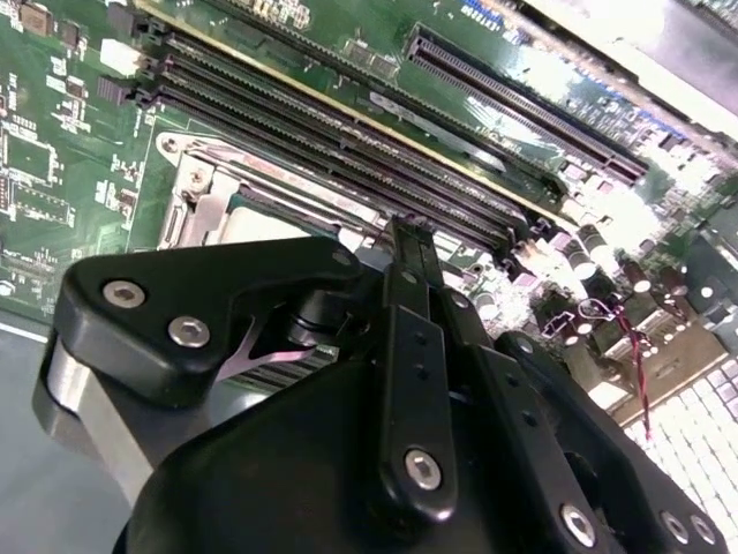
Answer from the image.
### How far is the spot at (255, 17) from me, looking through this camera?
130 mm

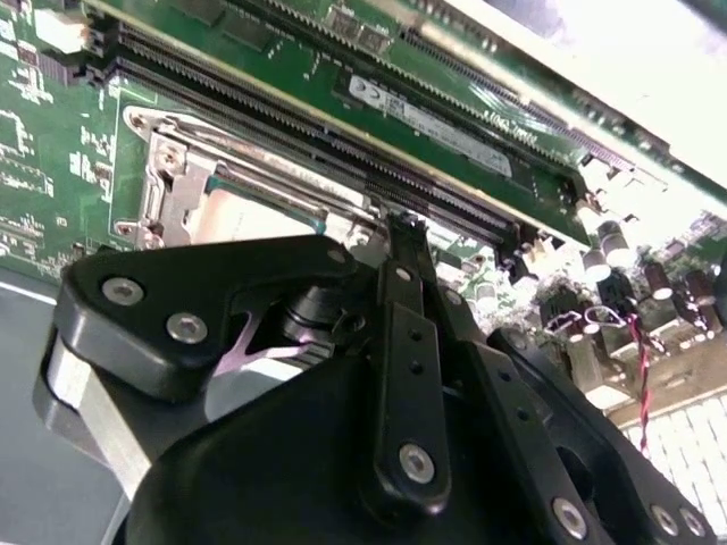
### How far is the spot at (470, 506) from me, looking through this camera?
70 mm

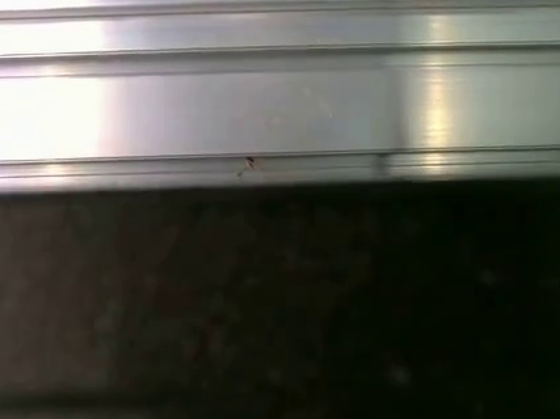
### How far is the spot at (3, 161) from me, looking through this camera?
188 mm

